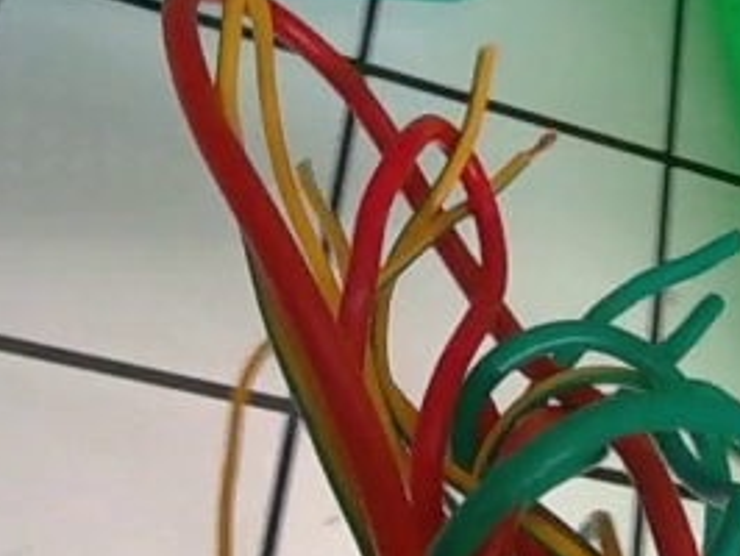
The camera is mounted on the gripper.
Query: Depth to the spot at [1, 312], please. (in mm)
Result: around 269 mm
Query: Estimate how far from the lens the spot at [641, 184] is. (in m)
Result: around 0.329 m
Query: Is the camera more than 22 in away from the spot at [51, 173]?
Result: no
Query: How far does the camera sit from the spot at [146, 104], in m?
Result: around 0.293 m
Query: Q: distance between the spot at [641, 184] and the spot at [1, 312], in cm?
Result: around 18.5 cm
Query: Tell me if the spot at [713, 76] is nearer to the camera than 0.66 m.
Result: yes
